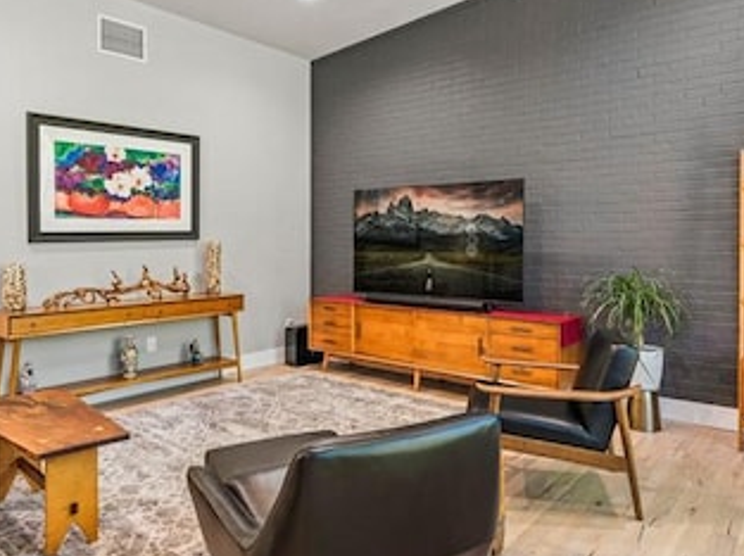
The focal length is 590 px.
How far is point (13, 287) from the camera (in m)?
3.994
